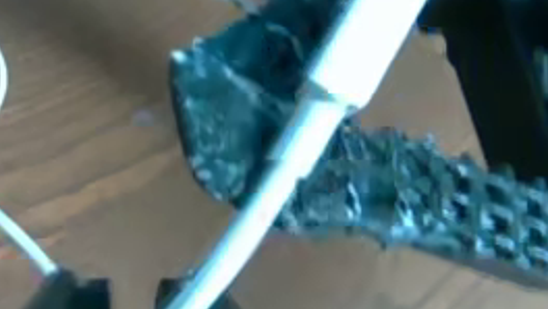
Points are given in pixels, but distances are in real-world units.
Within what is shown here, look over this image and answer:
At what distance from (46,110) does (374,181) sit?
1.259 ft

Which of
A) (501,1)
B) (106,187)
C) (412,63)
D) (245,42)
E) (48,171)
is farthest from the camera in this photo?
(412,63)

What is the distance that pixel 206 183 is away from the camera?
0.071m

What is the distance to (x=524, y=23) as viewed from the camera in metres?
0.110

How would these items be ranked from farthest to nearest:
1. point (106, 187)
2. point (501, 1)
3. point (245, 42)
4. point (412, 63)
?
point (412, 63), point (106, 187), point (501, 1), point (245, 42)

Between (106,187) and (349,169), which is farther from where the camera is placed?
(106,187)

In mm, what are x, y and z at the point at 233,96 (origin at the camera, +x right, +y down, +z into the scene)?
(-5, -6, 74)

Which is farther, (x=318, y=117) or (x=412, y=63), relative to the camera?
(x=412, y=63)

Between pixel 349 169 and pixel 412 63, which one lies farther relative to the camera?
pixel 412 63

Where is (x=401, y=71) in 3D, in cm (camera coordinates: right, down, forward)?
(14.5, -9.9, 82.8)

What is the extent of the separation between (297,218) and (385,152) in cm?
1.4

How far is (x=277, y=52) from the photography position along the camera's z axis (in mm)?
79

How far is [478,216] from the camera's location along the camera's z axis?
0.092 metres

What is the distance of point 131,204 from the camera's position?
45.4 centimetres

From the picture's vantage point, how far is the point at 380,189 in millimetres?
83

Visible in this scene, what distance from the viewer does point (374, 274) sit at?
24.66 inches

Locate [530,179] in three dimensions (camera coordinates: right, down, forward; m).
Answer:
(0.038, 0.003, 0.113)

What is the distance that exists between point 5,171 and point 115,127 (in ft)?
0.321

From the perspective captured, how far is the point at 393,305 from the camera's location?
2.060ft

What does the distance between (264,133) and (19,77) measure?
15.22 inches

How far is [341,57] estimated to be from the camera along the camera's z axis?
0.079 m

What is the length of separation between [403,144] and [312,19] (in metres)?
0.019
